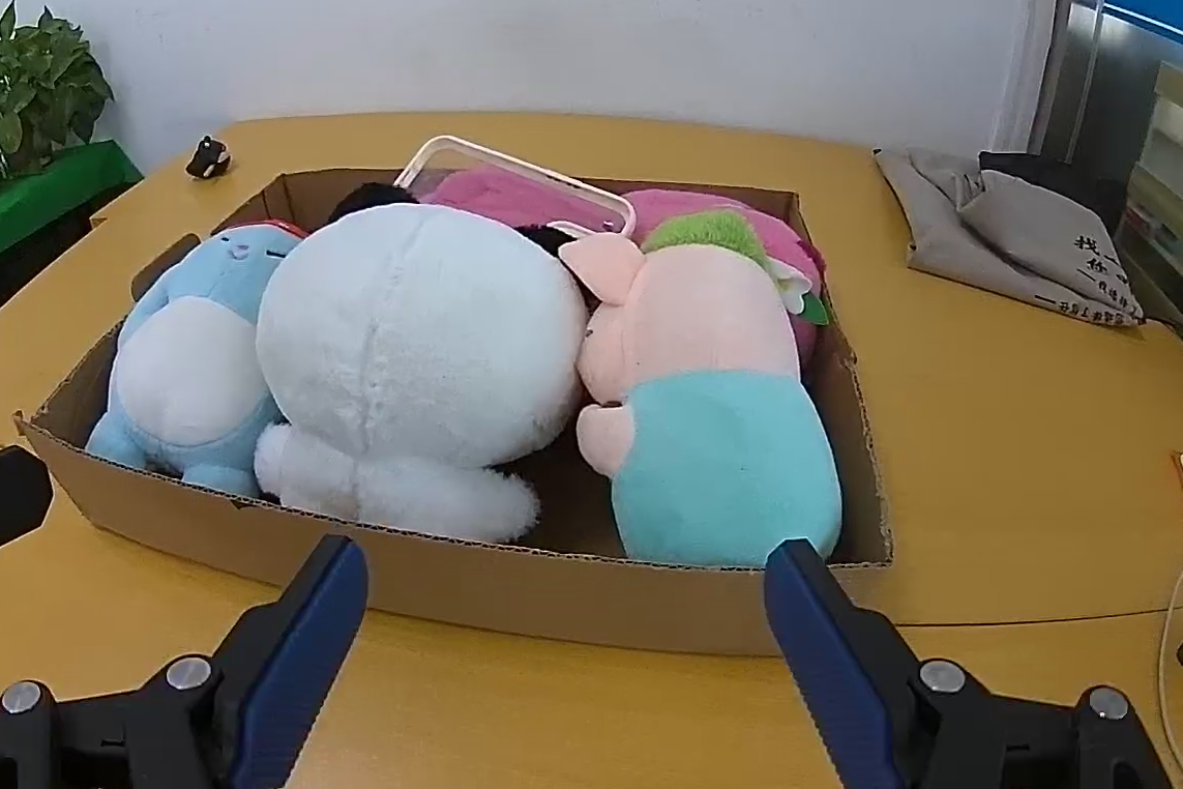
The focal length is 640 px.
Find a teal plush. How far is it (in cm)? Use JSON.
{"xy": [729, 468], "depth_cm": 23.5}
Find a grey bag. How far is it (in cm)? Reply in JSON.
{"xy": [987, 230], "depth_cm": 56.2}
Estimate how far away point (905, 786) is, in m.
0.059
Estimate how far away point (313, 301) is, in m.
0.259
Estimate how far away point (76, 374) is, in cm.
31.6
